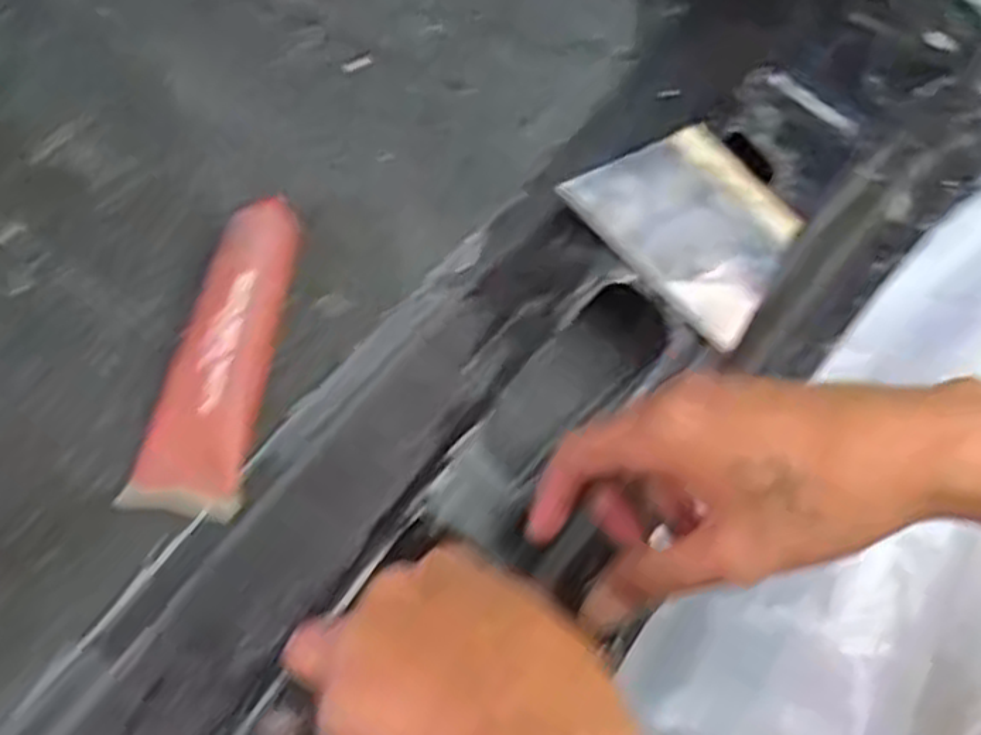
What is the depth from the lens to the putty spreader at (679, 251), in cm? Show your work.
Opposite edges: (566, 180), (738, 344)
True size across the line of sight ≈ 12.4 cm
Size in pixels = √((738 − 566)² + (344 − 180)²) = 238 px
Focal length ≈ 980 px
Depth = focal length × true size ÷ size in pixels = 980 × 12.4 ÷ 238 = 51.1 cm
